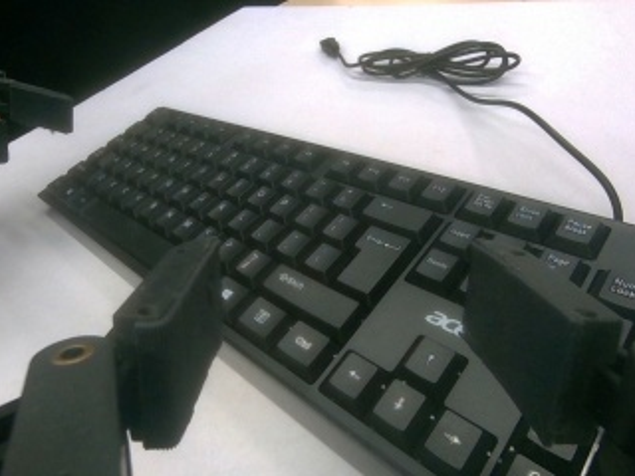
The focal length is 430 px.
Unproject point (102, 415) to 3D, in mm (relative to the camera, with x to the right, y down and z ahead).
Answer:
(-27, 22, 53)

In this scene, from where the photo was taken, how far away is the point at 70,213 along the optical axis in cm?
29.0

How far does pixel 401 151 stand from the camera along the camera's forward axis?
0.903 feet

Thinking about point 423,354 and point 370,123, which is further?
point 370,123

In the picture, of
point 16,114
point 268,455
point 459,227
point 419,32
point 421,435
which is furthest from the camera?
point 419,32

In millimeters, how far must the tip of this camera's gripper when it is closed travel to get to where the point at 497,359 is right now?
43

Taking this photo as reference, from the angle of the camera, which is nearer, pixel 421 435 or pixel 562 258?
pixel 421 435

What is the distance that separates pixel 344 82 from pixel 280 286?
23.8 cm

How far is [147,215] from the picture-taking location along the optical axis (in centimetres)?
25.7

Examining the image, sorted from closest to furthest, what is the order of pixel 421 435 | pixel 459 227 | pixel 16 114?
pixel 421 435
pixel 459 227
pixel 16 114

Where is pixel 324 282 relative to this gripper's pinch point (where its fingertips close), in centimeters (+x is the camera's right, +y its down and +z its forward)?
(-0.3, 1.3, 7.8)

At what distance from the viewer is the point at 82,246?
28.4 cm

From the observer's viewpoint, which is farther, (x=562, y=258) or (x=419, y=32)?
(x=419, y=32)

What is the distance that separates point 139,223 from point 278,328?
0.449 ft

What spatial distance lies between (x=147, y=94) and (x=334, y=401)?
16.71 inches

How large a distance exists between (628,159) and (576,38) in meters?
0.152

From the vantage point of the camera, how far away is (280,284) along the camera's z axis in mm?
191

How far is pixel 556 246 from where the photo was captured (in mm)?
171

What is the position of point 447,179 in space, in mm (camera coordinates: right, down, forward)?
(63, -29, 212)

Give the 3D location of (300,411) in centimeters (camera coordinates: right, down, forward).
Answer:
(-0.7, 6.7, 16.7)

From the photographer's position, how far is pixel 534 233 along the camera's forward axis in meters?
0.176

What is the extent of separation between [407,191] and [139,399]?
0.166m

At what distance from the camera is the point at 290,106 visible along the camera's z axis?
14.15 inches

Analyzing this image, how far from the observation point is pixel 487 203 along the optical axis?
0.631 feet

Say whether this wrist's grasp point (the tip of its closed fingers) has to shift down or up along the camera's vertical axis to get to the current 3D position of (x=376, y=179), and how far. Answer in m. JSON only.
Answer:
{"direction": "up", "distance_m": 0.037}

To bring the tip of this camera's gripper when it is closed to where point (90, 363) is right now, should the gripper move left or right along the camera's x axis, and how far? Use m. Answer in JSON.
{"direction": "left", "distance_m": 0.039}

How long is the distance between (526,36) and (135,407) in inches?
15.13
